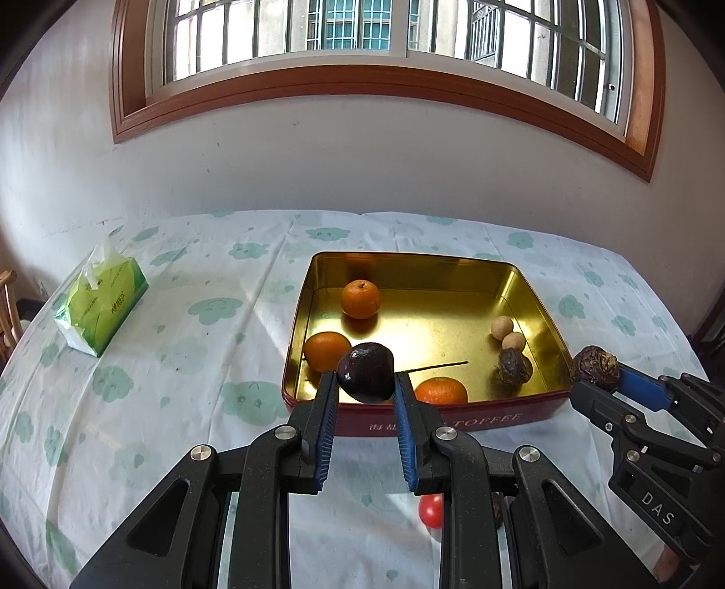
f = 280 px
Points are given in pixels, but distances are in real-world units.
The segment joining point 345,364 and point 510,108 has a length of 617 millimeters.
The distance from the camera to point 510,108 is 432 millimeters.
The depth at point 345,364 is 114 millimeters.
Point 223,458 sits 63 millimeters from the camera.
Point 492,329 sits 266 millimeters from the camera.
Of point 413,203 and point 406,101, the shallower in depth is point 406,101.
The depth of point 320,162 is 552 millimeters.
